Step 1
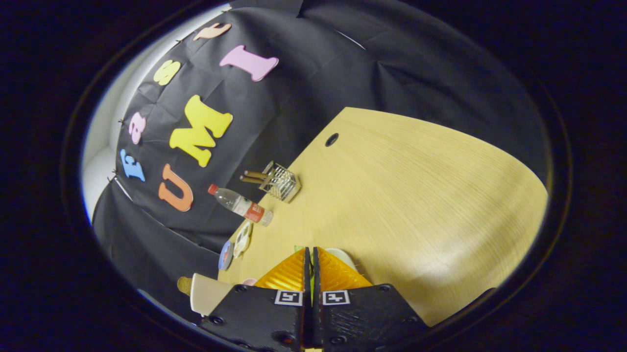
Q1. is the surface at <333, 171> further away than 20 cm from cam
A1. Yes

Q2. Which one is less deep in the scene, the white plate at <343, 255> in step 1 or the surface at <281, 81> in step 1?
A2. The white plate at <343, 255> in step 1

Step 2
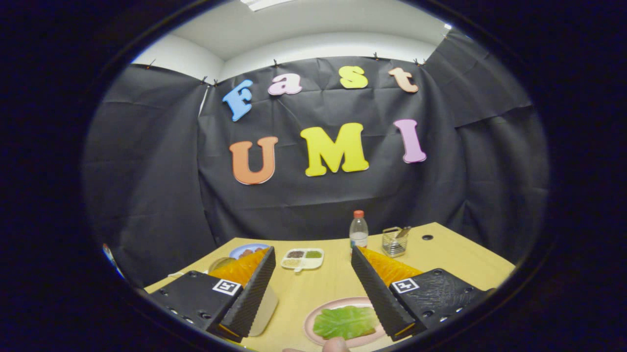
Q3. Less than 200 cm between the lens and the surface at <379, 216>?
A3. Yes

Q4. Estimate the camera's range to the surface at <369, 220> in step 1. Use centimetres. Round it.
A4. About 20 cm

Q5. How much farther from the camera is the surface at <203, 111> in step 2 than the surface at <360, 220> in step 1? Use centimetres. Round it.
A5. 64 cm

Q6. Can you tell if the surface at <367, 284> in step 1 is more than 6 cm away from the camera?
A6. Yes

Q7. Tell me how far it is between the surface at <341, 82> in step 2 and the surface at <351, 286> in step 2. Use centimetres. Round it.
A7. About 121 cm

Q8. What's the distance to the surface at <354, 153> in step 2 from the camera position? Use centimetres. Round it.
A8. About 88 cm

